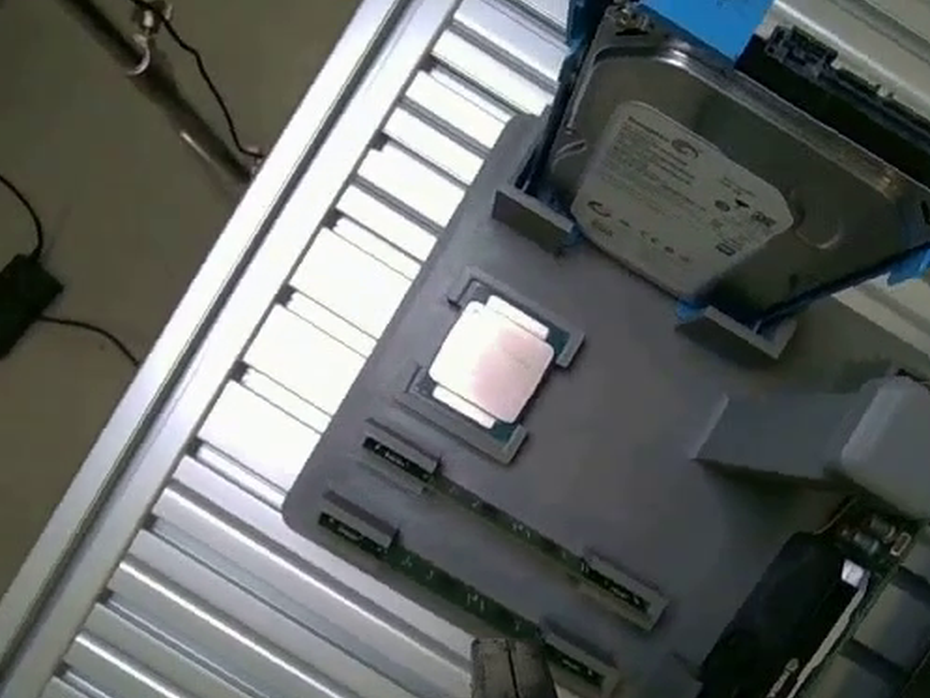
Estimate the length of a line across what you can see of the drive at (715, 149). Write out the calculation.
True size ≈ 9.9 cm
Edges: (582, 66), (892, 259)
Apparent size = √((892 - 582)² + (259 - 66)²) = 365 px
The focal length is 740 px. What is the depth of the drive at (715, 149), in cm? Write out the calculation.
Distance from the camera = focal length × true size / apparent size = 740 × 9.9 / 365 = 20.1 cm
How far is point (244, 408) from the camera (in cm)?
33.0
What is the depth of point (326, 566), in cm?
33.1
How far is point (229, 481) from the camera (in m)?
0.332
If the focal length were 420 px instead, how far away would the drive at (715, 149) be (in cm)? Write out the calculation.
Distance from the camera = focal length × true size / apparent size = 420 × 9.9 / 365 = 11.4 cm
